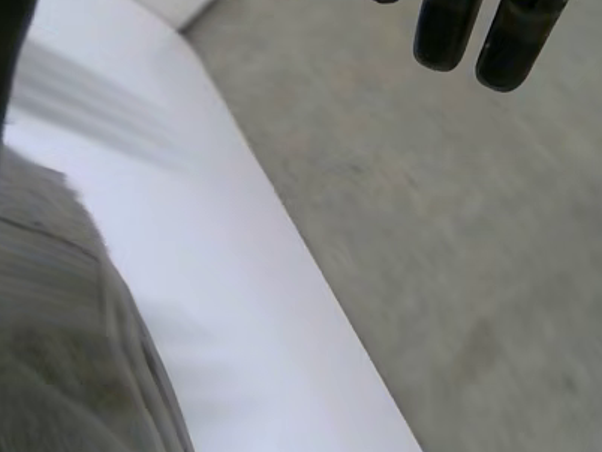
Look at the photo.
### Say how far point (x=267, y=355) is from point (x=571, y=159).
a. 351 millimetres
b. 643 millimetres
a.

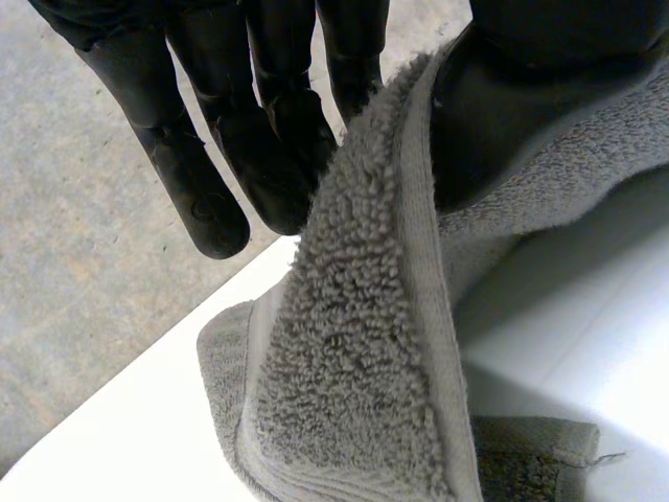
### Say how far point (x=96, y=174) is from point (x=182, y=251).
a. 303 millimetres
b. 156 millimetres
b.

